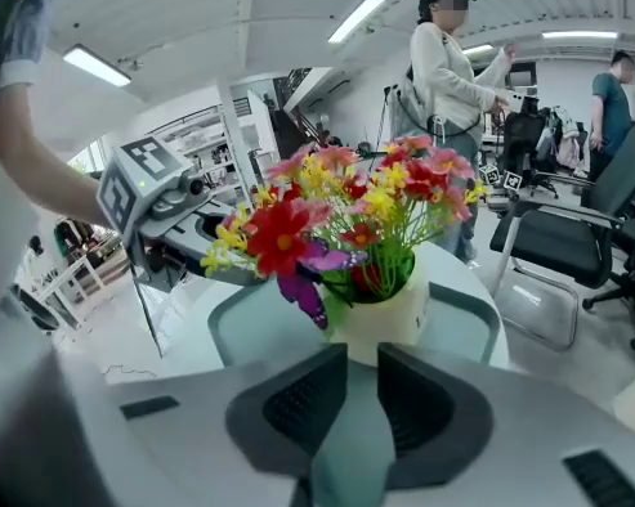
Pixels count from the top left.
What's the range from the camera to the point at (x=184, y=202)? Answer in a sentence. The camera is separated from the point at (x=184, y=202) by 0.19 m.
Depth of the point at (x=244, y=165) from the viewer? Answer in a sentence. Along the camera's viewing axis, the point at (x=244, y=165) is 3.29 m out.
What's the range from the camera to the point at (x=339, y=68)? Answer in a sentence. The point at (x=339, y=68) appears at a camera distance of 3.28 m.
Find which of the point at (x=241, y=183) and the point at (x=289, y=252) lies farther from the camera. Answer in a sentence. Comparing the point at (x=289, y=252) and the point at (x=241, y=183), the more distant object is the point at (x=241, y=183).
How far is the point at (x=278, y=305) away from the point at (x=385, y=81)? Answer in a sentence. The segment joining the point at (x=278, y=305) and the point at (x=385, y=81) has a length of 4.99 m.
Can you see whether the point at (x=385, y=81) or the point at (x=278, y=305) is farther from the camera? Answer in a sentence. Seen from the camera, of the point at (x=385, y=81) and the point at (x=278, y=305) the further one is the point at (x=385, y=81).
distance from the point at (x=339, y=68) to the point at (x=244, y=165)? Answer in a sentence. The distance from the point at (x=339, y=68) to the point at (x=244, y=165) is 3.00 m.
